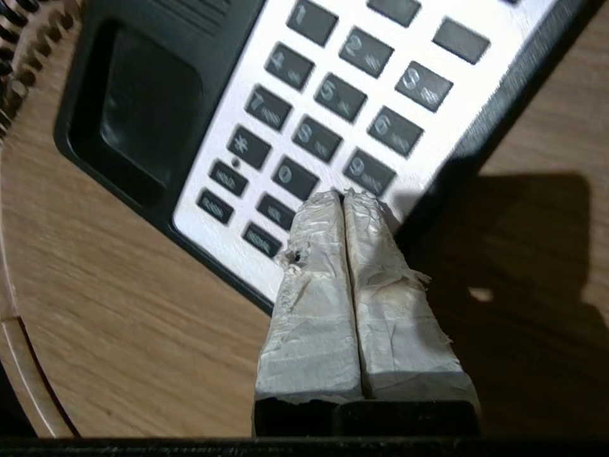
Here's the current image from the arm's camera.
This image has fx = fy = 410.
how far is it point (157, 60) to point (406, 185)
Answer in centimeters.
10.2 cm
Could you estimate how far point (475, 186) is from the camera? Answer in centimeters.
14.2 cm
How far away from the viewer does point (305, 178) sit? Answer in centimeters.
13.2 cm
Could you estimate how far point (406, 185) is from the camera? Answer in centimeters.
12.3 cm
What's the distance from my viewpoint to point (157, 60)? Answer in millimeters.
150 mm
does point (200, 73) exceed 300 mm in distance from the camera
no
